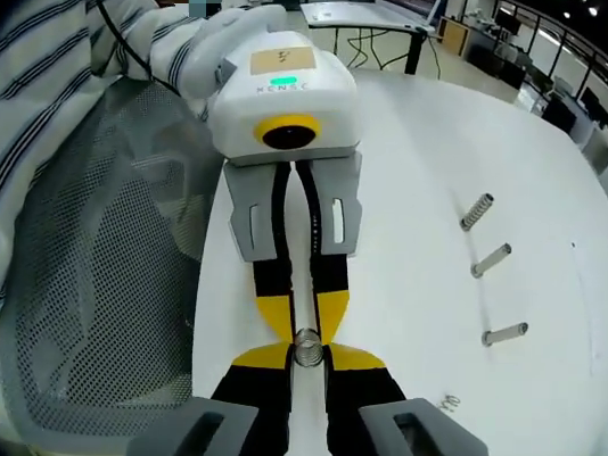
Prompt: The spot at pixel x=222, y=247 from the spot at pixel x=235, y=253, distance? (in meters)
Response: 0.016 meters

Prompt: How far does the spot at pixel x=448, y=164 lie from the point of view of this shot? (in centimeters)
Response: 30.0 centimeters

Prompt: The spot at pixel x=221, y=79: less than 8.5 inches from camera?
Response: yes

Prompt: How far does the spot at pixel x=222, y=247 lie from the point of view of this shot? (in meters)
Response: 0.238 meters

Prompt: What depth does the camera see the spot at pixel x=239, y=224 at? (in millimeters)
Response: 143 millimeters

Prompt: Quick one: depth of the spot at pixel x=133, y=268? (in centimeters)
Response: 18.6 centimeters

